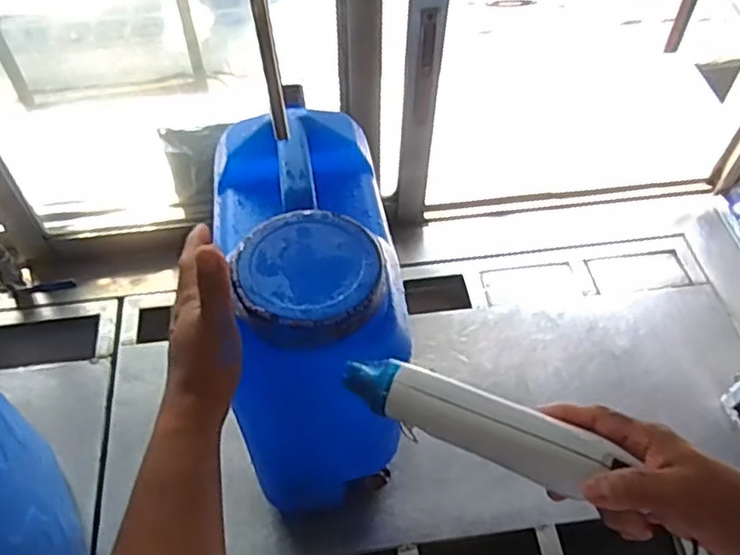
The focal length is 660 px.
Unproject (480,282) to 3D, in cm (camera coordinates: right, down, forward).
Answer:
(16.9, 0.7, 101.4)

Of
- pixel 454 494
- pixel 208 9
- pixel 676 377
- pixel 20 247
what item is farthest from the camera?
pixel 208 9

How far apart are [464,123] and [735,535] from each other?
1.25 metres

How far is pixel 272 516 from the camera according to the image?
2.650 feet

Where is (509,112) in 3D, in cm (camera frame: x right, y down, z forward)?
(31.9, -37.6, 151.6)

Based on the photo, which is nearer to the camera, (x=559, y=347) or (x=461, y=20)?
(x=559, y=347)

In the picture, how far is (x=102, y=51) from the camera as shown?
172.9 centimetres

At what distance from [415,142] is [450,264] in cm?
20.6

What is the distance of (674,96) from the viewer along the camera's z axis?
4.297 ft

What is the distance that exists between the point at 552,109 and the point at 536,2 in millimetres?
738

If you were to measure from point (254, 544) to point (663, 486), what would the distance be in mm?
547

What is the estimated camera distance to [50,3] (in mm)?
1886

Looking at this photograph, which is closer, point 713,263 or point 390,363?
point 390,363

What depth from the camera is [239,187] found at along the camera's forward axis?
67.4 centimetres

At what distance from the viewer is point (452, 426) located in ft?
1.51

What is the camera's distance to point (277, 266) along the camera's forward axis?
526 millimetres

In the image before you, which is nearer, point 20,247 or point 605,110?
point 20,247

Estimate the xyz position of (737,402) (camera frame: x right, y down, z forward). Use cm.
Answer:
(48.1, 16.3, 86.8)

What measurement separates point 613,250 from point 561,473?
2.285 feet

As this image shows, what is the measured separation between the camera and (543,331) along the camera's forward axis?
958 mm

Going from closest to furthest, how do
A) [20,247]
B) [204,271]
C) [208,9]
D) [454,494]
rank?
[204,271] < [454,494] < [20,247] < [208,9]

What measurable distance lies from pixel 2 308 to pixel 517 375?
30.09 inches

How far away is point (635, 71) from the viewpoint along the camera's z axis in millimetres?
1395
